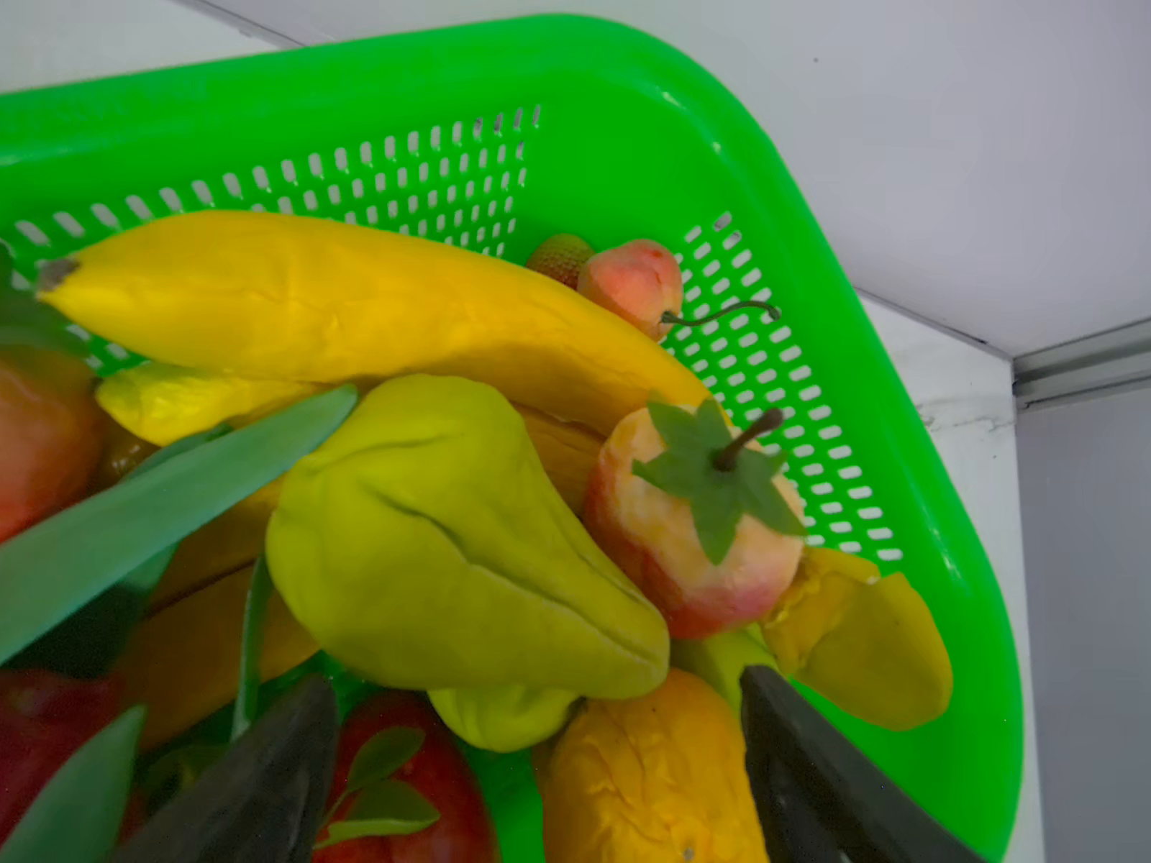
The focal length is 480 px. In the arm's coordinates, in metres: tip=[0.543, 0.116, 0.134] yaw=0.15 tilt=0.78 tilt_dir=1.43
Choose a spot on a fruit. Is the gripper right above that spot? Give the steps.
Fruit: pixel (442, 573)
Spot straight below the gripper: (521, 689)
Gap right in the image ≈ -0.018 m
Gap up in the image ≈ 0.021 m
Image right, in the arm's axes = (cos(yaw), sin(yaw)) = (cos(0.15), sin(0.15)) = (0.989, 0.149)
Image up, in the arm's axes = (-sin(yaw), cos(yaw)) = (-0.149, 0.989)
Move = gap right × image right + gap up × image up = -0.018 × (0.989, 0.149) + 0.021 × (-0.149, 0.989) = (-0.021, 0.018) m
Goal = tip + move = (0.543, 0.116) + (-0.021, 0.018) = (0.522, 0.134) m
Distance to move = √((-0.021)² + 0.018²) = 0.028 m
Lined up (within 0.02 m)? 0.028 ≥ 0.02, so no
